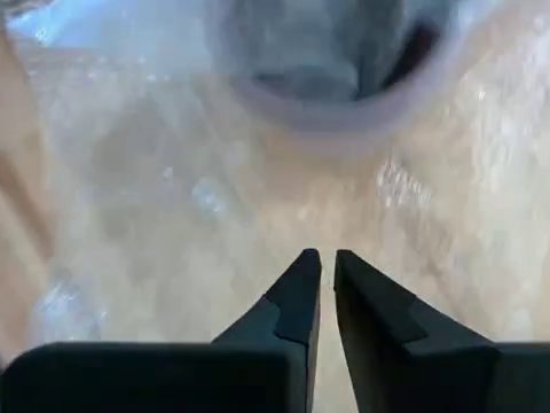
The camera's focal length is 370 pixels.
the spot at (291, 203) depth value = 0.214 m.
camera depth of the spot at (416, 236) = 0.209 m.
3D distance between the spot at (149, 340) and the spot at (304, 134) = 0.153 m.
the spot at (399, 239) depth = 0.210 m.
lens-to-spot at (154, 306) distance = 0.228 m.
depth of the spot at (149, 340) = 0.230 m.
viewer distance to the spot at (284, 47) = 0.206 m.
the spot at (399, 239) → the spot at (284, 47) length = 0.126 m.
